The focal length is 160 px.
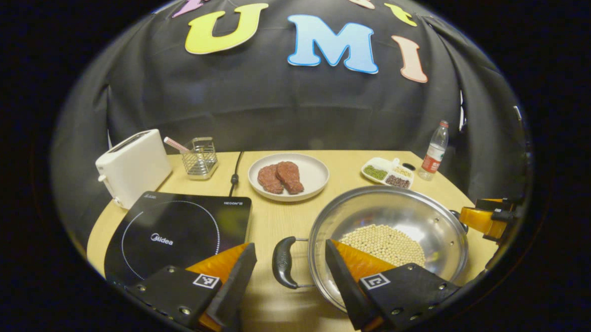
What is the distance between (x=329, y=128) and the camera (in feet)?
1.968

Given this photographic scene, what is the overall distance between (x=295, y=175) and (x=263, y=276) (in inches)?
11.46

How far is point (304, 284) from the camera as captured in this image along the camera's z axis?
0.178m

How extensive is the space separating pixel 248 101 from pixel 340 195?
47.0 centimetres

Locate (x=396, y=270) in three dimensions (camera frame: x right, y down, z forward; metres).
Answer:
(0.069, 0.080, 0.070)

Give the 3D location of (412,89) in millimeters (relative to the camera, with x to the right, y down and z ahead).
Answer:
(549, -407, 515)

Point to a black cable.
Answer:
(235, 175)

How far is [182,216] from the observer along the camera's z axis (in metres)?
0.217

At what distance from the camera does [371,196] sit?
26.8 cm

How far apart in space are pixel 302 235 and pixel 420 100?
32.94 inches

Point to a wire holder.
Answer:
[200,157]

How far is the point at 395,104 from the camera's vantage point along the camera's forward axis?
0.558 meters

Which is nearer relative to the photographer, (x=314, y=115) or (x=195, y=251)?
(x=195, y=251)

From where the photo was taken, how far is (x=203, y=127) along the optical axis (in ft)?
1.741

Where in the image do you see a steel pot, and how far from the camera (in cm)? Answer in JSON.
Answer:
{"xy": [397, 218], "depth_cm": 25.6}

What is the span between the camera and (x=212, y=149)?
0.457 metres

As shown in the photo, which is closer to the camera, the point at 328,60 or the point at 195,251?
the point at 195,251

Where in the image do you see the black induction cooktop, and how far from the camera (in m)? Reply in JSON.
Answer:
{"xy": [171, 231], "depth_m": 0.180}

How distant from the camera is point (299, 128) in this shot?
588 mm

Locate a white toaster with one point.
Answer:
(134,165)

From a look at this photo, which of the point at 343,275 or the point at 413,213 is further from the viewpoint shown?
the point at 413,213

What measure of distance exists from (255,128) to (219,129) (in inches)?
5.51
